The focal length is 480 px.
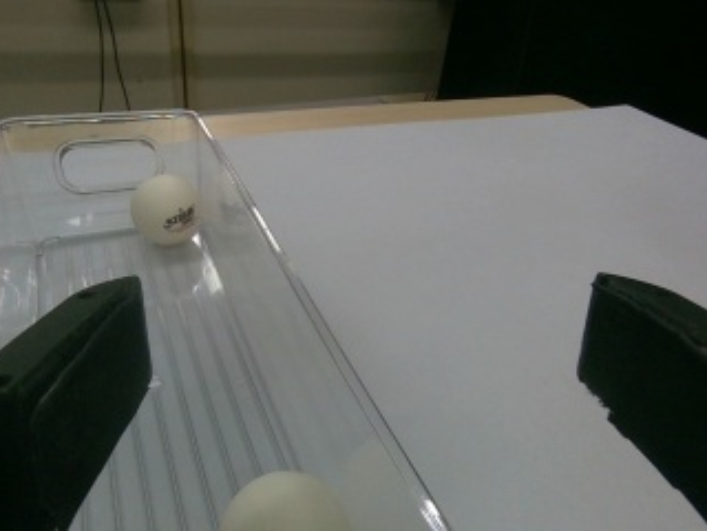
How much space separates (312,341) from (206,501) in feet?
0.294

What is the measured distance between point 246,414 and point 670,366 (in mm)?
168

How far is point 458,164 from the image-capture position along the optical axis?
0.432 m

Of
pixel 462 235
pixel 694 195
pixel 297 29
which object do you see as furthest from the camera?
pixel 297 29

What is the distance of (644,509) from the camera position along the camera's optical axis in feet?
0.662

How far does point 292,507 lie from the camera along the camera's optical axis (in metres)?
0.138

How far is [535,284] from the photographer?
310 millimetres

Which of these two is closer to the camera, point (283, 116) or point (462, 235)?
point (462, 235)

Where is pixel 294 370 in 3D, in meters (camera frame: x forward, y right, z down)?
(0.225, -0.028, 0.050)

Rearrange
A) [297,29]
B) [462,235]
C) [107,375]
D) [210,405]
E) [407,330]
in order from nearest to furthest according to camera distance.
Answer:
[107,375], [210,405], [407,330], [462,235], [297,29]

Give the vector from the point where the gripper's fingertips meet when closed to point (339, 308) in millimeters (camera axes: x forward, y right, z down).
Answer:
(150, -9, 16)

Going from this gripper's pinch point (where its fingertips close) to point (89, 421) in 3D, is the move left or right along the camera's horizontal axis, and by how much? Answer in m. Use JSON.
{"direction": "left", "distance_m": 0.039}

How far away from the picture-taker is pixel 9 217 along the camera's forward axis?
9.76 inches

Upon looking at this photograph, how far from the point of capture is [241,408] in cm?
20.6

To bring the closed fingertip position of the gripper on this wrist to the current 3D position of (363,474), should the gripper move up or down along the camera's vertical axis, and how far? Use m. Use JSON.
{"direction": "down", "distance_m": 0.075}

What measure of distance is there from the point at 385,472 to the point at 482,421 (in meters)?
0.055

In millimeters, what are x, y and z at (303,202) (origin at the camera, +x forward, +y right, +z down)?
(343, -36, -45)

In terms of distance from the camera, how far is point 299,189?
1.167 ft

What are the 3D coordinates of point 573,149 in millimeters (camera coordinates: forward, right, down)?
(499, 220, -117)

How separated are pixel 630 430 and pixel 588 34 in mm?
1340

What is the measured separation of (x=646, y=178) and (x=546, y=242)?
19.0 cm

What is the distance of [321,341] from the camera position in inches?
9.53

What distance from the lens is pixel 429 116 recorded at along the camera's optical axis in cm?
57.7

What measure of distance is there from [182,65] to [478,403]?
142.4cm

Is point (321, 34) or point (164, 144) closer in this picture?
point (164, 144)

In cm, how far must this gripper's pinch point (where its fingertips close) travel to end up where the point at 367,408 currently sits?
11.6

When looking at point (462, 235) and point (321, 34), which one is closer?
point (462, 235)
